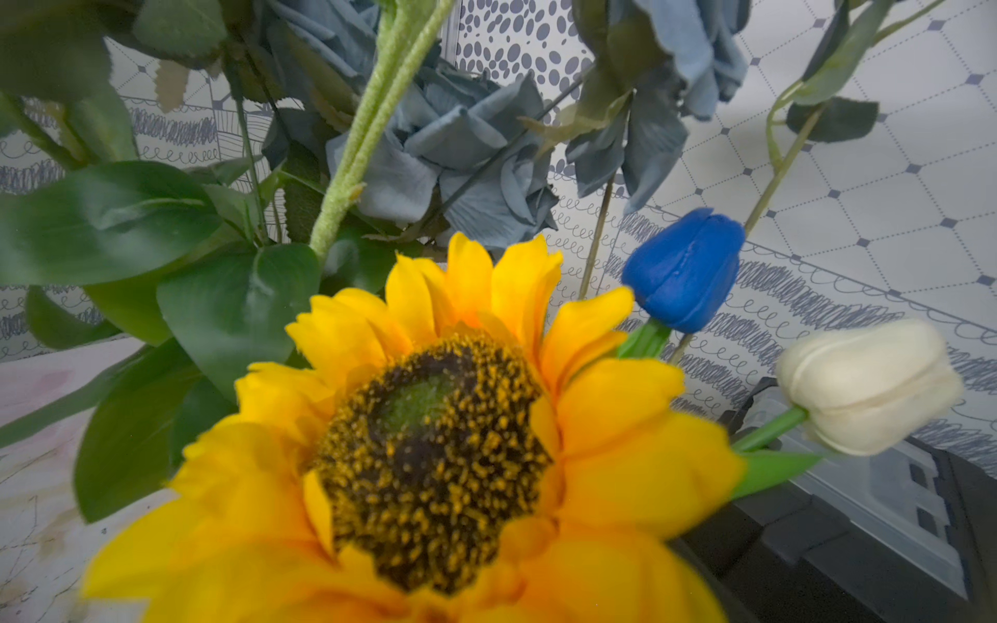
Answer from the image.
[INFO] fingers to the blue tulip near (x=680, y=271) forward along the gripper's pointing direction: 5 centimeters
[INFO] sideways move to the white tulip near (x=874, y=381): Right 11 centimeters
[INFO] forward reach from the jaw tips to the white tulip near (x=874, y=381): 2 centimeters
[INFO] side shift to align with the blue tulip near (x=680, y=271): Right 6 centimeters
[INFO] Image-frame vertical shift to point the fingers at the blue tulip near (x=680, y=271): Up
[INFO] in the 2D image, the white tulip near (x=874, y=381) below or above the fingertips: Above
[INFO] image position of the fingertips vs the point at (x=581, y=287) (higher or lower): Lower
